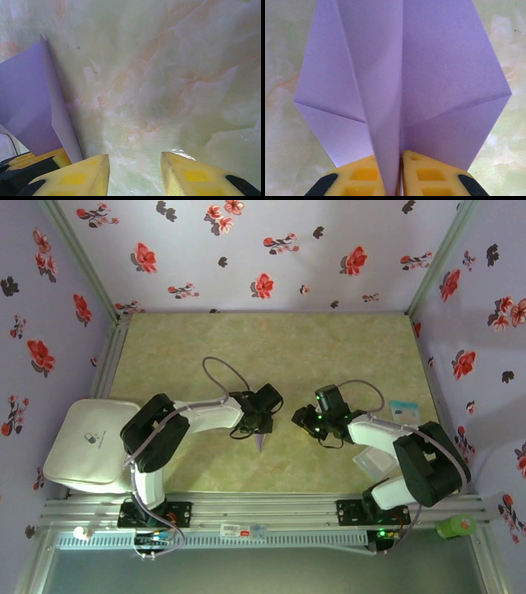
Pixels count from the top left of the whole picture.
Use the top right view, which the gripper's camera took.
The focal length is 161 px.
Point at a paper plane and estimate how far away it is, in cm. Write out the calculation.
Position in the image: (428, 73)
Edge pixels: (294, 98), (509, 98)
Size in pixels = 509 − 294 = 215 px
Actual size ≈ 12.3 cm
Distance from the camera = focal length × actual size / size in pixels = 161 × 12.3 / 215 = 9.2 cm
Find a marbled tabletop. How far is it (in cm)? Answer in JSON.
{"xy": [281, 155], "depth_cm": 8.7}
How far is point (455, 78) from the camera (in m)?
0.09
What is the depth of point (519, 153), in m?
0.11
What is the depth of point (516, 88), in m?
0.10
